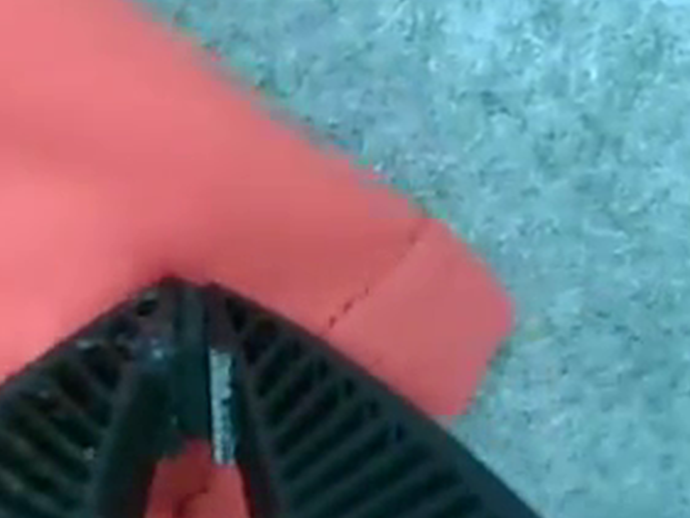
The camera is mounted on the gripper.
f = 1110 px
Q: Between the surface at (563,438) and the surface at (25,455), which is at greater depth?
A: the surface at (563,438)
